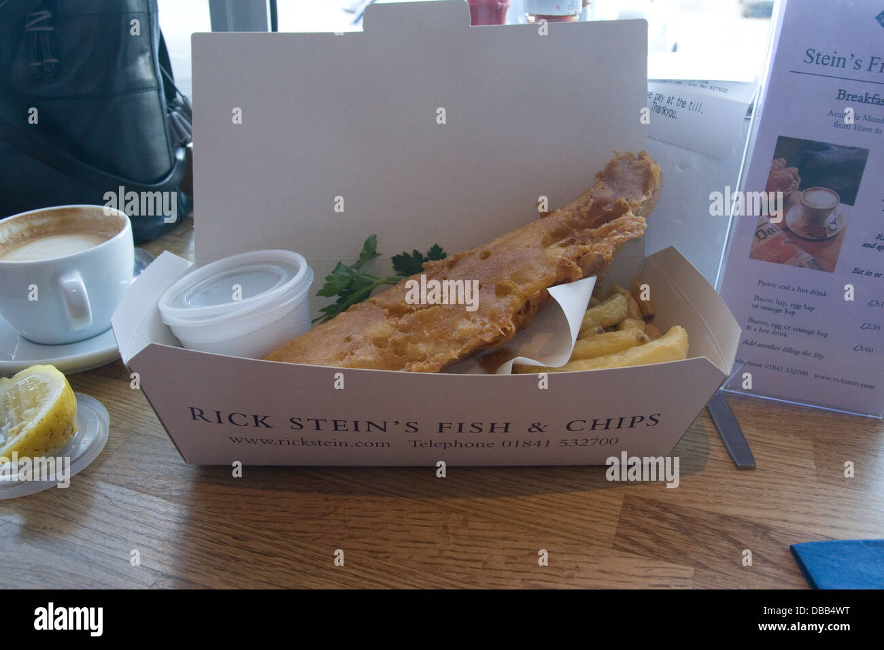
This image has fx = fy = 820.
What depth would a depth sensor at the camera report for the plastic lid on tub? [millimeters] Answer in JSON.
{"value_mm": 421}
Give me the longest visible dimension of the plastic lid on tub. [millimeters] Answer in JSON.
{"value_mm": 79}
Compute the norm of the vector from the plastic lid on tub seen at (236, 287) to the white paper sign seen at (698, 113). [millimeters] Answer in JSON.
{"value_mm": 269}
Estimate depth: the fried fish fillet. [millimeters] Answer in JSON.
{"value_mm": 400}
Give an estimate of the overall length of the parsley sprig. [millimeters] Answer in JSON.
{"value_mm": 79}
